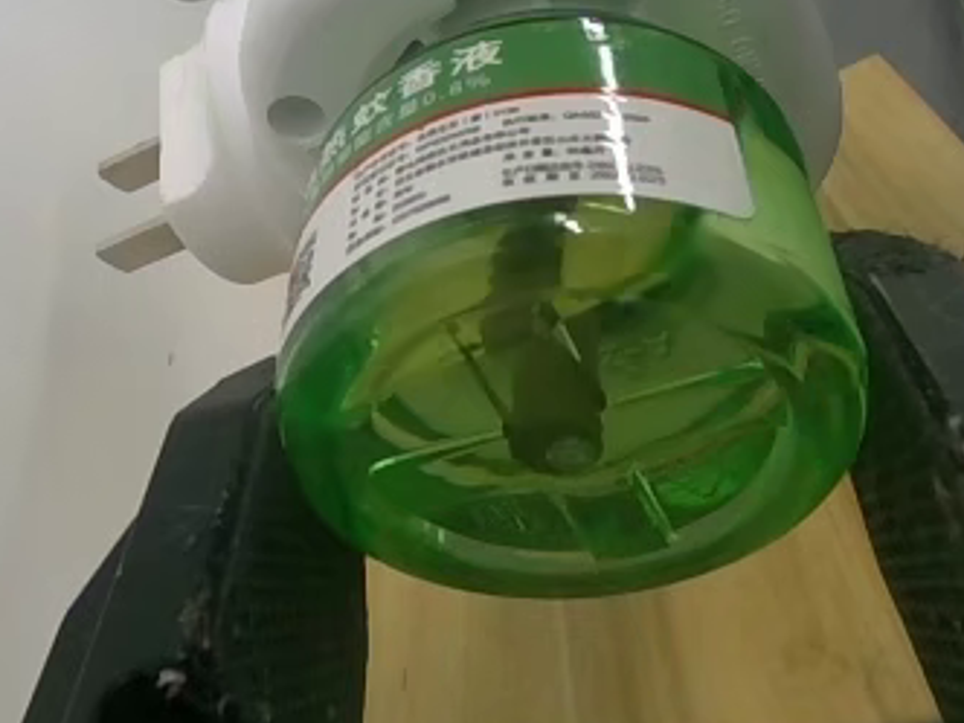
For the green bottle, the width is 3.7cm.
